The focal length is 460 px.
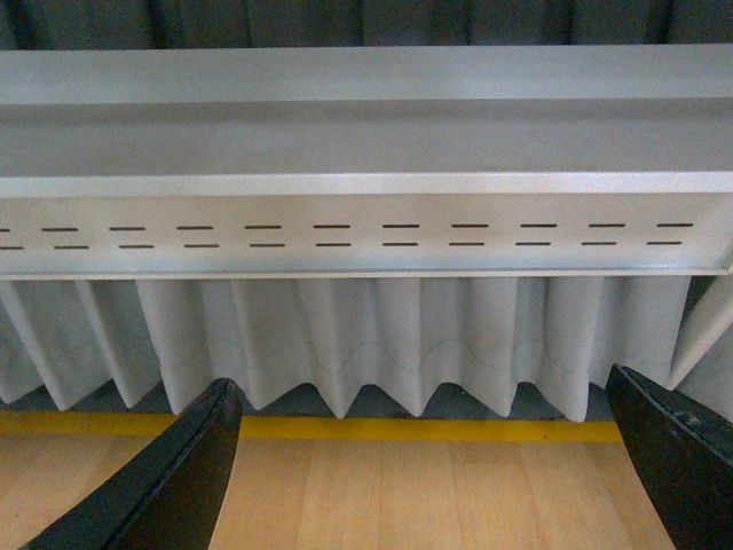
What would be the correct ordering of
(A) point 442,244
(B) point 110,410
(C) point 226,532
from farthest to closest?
1. (B) point 110,410
2. (C) point 226,532
3. (A) point 442,244

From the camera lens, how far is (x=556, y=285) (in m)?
0.652

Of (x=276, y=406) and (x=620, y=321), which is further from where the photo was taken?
(x=276, y=406)

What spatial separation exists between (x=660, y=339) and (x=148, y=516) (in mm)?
733

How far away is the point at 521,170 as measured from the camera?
447 millimetres

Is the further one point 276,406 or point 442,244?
point 276,406

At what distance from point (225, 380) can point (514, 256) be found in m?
0.543

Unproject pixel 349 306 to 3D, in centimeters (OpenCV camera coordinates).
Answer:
(-2.6, 4.0, 69.9)

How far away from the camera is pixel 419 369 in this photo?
0.704 m

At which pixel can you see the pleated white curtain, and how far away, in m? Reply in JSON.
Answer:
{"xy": [378, 339], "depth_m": 0.727}

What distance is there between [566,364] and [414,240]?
0.321 meters

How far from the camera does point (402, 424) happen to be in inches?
33.49

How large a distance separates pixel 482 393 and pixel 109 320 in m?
0.598

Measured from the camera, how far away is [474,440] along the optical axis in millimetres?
813

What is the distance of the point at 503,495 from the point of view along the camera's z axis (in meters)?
0.714

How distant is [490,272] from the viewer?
0.602 meters

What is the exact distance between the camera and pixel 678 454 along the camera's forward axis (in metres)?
0.078

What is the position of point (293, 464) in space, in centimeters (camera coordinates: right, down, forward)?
(-12.5, 31.4, 77.4)
